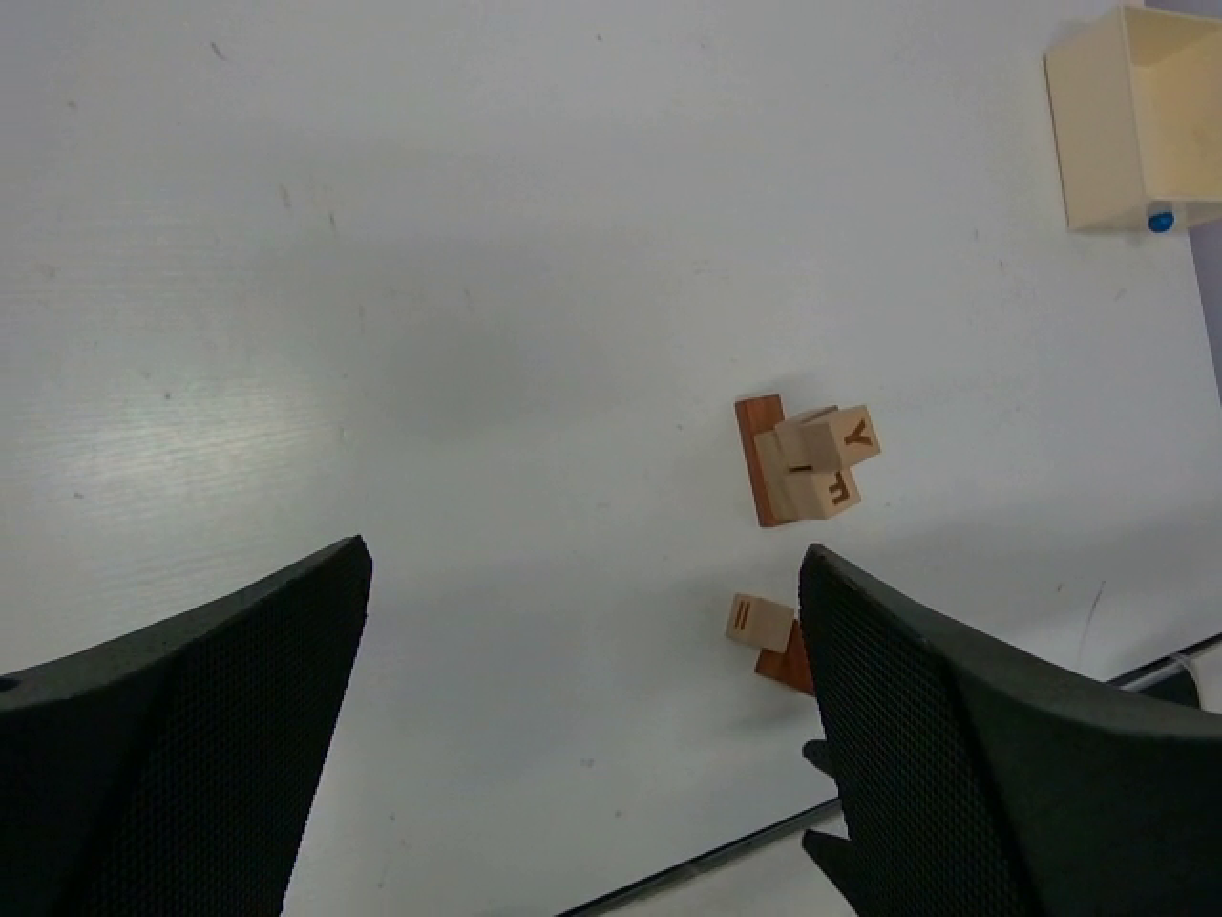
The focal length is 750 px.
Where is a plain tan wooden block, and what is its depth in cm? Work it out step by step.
Location: (760, 621)
Opposite edges: (731, 614), (789, 631)
Span in the image = √((789 − 731)² + (631 − 614)²) = 60 px
Physical span ≈ 4.0 cm
Distance from the camera = focal length × physical span / span in the image = 750 × 4.0 / 60 = 50.0 cm
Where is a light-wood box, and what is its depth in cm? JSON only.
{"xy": [1152, 90], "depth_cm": 72.1}
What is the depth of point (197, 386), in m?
0.401
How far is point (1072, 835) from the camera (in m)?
0.061
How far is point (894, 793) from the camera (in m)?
0.097
